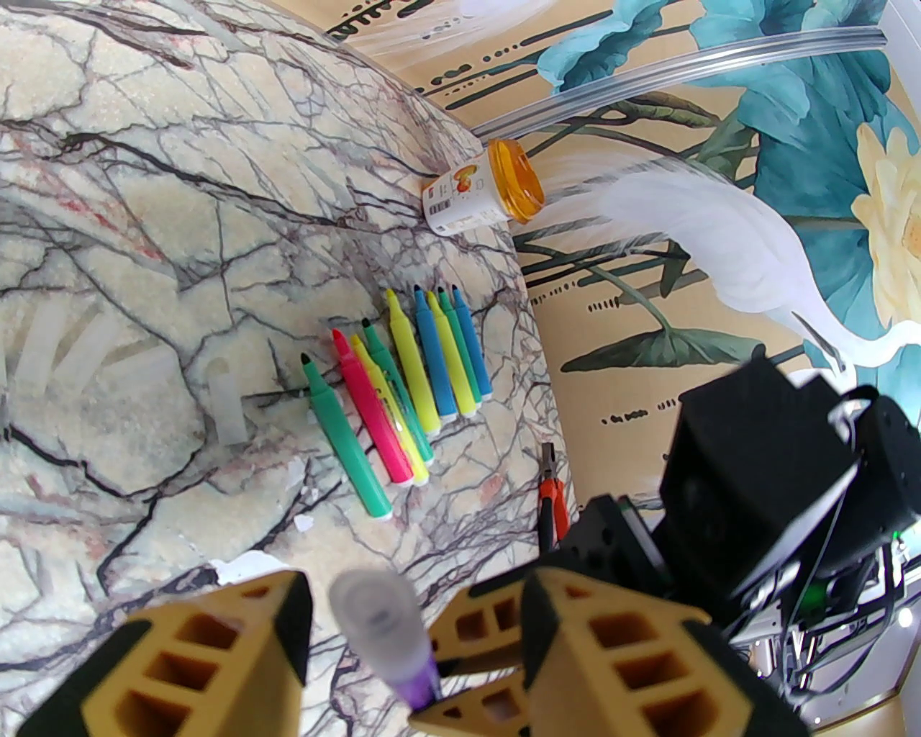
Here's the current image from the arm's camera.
**Question:** Someone says the blue pen located at (x=462, y=311) is farther from the camera than the pink pen located at (x=372, y=410). Are they right?
**Answer:** yes

**Question:** Of the statements the blue pen located at (x=462, y=311) is nearer or the pink pen located at (x=372, y=410) is nearer, regarding closeness to the lens, which one is an error?
**Answer:** the blue pen is nearer

